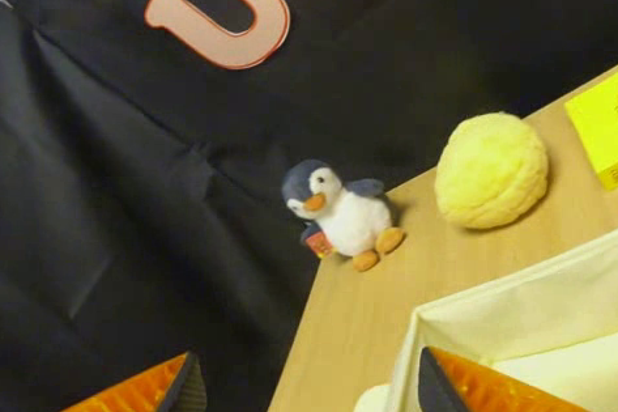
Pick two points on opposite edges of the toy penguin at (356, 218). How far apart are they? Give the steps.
Actual size ≈ 21.7 cm
Edges: (283, 179), (400, 242)
Size in the image = sqrt((400 - 283)^2 + (242 - 179)^2) = 133 px
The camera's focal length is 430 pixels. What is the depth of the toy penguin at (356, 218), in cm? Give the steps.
Depth = focal length * actual size / size in the image = 430 * 21.7 / 133 = 70.2 cm
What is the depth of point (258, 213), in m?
1.093
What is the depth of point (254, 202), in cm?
109.8
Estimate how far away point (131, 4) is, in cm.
82.8
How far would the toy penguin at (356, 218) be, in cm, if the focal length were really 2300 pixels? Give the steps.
Depth = focal length * actual size / size in the image = 2300 * 21.7 / 133 = 375.3 cm
